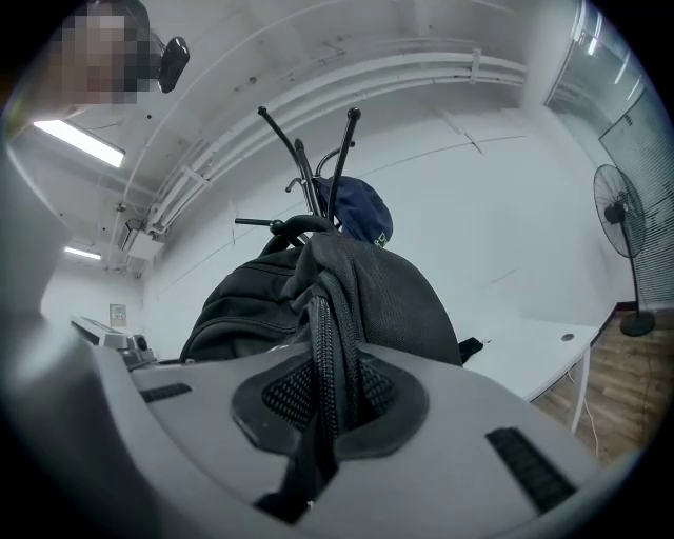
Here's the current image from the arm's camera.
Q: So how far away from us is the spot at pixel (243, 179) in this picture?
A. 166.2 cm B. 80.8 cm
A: A
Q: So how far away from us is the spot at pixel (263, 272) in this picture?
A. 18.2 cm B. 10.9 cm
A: A
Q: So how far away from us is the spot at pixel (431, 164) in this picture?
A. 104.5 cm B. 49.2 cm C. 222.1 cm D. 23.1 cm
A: A
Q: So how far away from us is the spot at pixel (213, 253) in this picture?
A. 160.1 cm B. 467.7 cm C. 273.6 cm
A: A
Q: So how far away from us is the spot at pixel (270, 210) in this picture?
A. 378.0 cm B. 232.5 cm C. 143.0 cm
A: C
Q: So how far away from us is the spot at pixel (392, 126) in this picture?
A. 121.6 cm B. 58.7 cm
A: A
